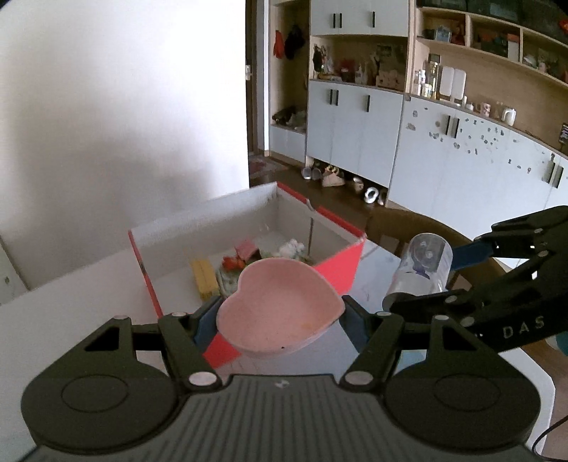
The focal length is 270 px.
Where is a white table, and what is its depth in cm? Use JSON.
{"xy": [71, 305], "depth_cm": 34.1}
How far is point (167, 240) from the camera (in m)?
0.385
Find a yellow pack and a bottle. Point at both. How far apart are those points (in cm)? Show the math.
Yellow pack: at (204, 279), depth ~ 36.9 cm
Bottle: at (422, 269), depth ~ 15.6 cm
Offset in the image plane ~ 20.7 cm
Depth offset = 36.9 - 15.6 = 21.3 cm
Total distance = sqrt(offset in the image plane**2 + depth offset**2) = sqrt(20.7**2 + 21.3**2) = 29.7 cm
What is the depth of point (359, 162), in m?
2.105
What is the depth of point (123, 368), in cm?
5.5
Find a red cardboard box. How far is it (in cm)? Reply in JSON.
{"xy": [340, 269], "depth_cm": 33.5}
